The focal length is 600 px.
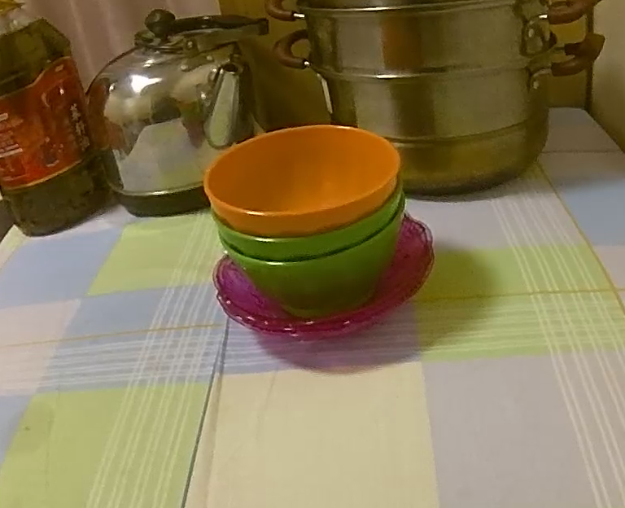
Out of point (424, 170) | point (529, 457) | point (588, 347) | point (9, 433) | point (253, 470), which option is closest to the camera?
point (529, 457)

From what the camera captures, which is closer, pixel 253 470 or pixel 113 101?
pixel 253 470

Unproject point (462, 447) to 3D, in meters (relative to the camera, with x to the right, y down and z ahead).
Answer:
(0.098, 0.124, 0.373)

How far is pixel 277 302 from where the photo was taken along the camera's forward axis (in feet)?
1.58

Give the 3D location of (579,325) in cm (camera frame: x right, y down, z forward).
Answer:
(21.2, 5.0, 45.0)

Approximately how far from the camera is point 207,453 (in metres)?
0.41

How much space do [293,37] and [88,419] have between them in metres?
0.52

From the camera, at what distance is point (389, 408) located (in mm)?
415

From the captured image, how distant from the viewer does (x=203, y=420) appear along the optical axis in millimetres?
443

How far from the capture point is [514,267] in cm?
53.0

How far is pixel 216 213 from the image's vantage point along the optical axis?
450 mm

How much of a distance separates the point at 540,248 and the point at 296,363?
10.09 inches

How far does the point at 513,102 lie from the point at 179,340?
1.335 feet

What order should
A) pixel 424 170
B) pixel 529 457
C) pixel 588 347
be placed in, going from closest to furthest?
pixel 529 457 < pixel 588 347 < pixel 424 170

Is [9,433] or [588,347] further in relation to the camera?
[9,433]

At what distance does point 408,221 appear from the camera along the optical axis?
53.2 centimetres

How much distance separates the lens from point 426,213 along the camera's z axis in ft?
2.08

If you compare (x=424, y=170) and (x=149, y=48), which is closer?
(x=424, y=170)

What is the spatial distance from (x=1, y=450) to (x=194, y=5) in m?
1.44

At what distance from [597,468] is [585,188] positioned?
0.38 meters

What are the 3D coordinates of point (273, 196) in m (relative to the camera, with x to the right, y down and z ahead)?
(-0.034, -0.050, 0.522)

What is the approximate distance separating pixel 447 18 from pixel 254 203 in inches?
10.19

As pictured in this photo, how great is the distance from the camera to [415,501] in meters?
0.34
